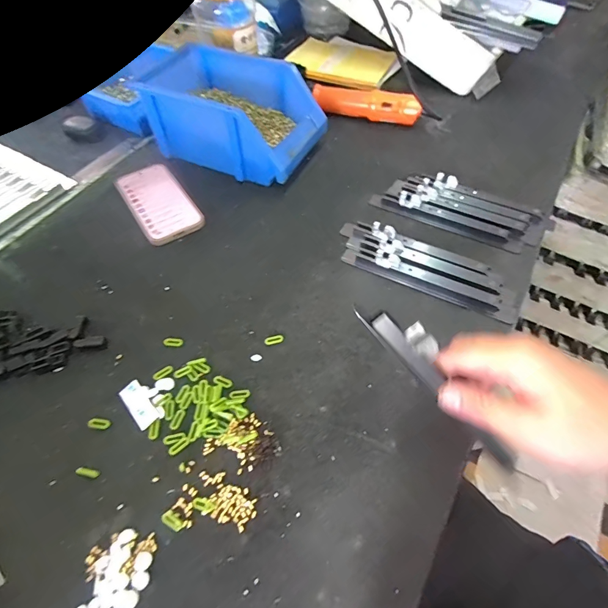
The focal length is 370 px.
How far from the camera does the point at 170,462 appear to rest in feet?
1.109

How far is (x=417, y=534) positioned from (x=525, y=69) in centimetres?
79.8

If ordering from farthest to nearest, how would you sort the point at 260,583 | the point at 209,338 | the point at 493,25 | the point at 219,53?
1. the point at 493,25
2. the point at 219,53
3. the point at 209,338
4. the point at 260,583

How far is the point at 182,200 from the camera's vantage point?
1.727ft

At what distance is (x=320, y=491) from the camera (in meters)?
0.324

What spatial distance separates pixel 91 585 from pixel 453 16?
3.035 feet

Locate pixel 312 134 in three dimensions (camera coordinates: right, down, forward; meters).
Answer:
(0.013, -0.259, 0.569)

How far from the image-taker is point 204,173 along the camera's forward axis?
1.886 feet

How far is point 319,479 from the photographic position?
33.0 centimetres

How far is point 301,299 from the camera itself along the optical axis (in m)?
0.442

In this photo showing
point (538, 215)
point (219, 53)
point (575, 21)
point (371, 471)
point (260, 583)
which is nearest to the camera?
point (260, 583)

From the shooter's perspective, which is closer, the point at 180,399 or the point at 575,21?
the point at 180,399

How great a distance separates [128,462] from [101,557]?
0.072m

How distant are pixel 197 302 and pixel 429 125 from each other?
50.1 centimetres

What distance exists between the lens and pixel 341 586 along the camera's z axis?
0.939ft

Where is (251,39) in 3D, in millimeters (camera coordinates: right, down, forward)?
(-93, -466, 654)

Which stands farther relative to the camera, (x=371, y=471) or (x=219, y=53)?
(x=219, y=53)

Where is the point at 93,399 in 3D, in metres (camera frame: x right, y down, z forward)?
(-0.211, 0.096, 0.374)

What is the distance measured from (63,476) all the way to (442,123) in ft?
2.366

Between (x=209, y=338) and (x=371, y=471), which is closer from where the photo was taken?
(x=371, y=471)

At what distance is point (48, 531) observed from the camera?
0.312m

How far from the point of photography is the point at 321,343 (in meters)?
0.407

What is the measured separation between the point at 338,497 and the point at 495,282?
0.295 meters
